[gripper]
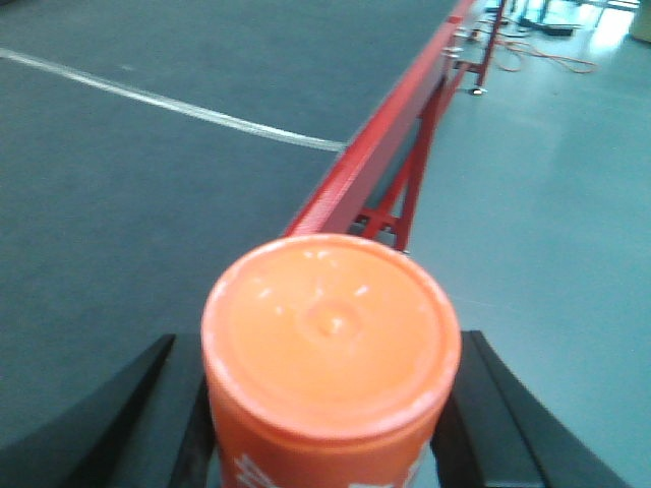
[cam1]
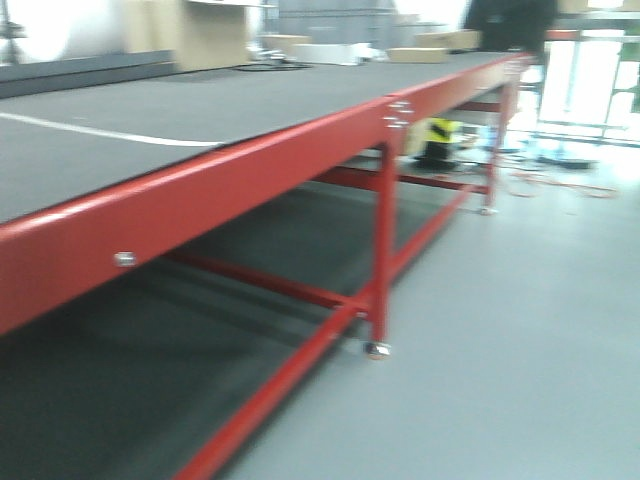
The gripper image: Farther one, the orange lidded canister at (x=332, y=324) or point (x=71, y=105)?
Point (x=71, y=105)
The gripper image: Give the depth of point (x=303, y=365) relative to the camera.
0.088 metres
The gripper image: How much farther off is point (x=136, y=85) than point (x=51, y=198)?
0.226 metres
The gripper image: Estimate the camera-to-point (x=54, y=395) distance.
0.416 metres
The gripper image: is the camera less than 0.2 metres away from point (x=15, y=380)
No
